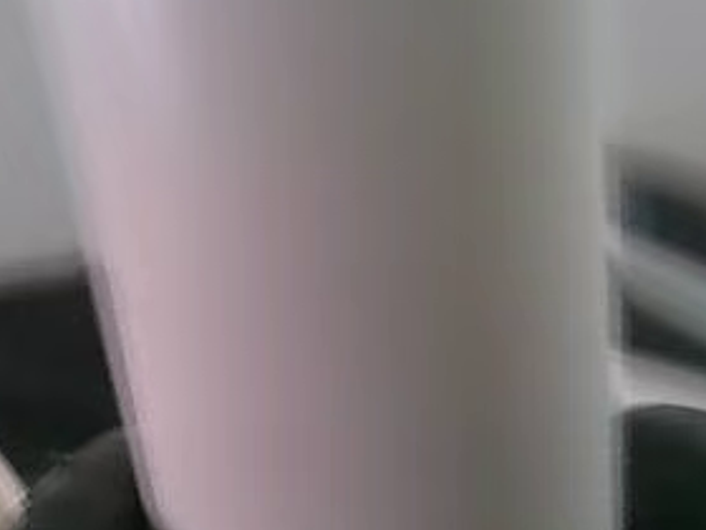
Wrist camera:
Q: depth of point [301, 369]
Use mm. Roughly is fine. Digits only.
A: 62
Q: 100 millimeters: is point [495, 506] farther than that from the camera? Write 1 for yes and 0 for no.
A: 0
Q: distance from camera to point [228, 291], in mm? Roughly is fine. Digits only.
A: 63
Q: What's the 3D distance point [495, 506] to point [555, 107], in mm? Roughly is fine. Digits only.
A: 25
